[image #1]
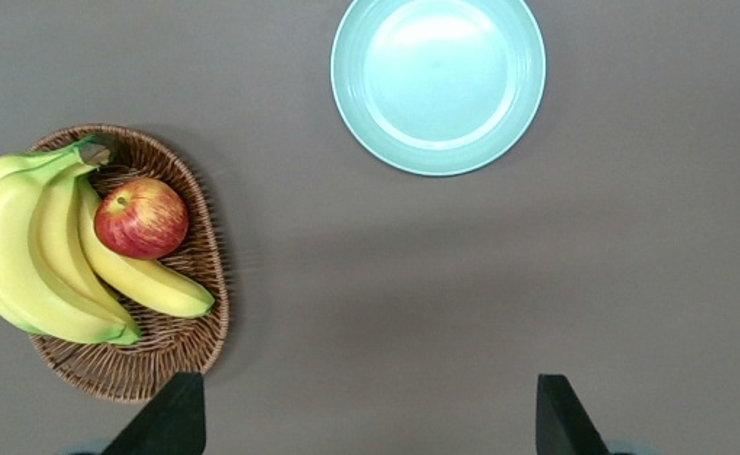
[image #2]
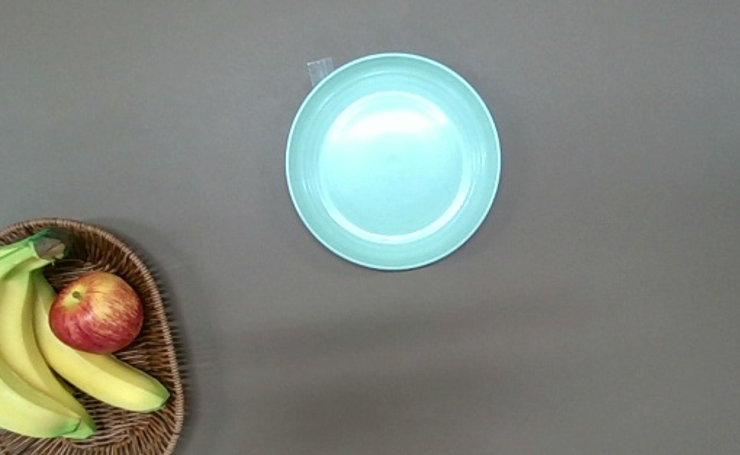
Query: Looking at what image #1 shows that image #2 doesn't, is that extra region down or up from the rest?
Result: down
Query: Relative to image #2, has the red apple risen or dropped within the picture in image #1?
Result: risen
